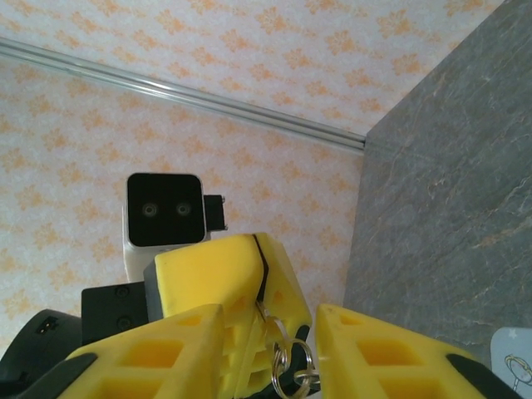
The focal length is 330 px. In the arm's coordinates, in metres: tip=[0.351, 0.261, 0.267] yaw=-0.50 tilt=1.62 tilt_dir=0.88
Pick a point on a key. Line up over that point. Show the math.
Key: at (268, 319)
Spot straight below the gripper: (270, 319)
Error right in the picture ~ -0.005 m
Error up in the picture ~ 0.007 m
Picture right, in the arm's axes = (cos(yaw), sin(yaw)) = (cos(-0.50), sin(-0.50)) = (0.878, -0.479)
Picture up, in the arm's axes = (-sin(yaw), cos(yaw)) = (0.479, 0.878)
Move = error right * picture right + error up * picture up = -0.005 * (0.878, -0.479) + 0.007 * (0.479, 0.878) = (-0.001, 0.009) m
Target = tip + move = (0.351, 0.261) + (-0.001, 0.009) = (0.350, 0.270) m
Length of the move = sqrt((-0.001)**2 + 0.009**2) = 0.009 m
Lined up already (within 0.02 m)? 0.009 < 0.02, so yes
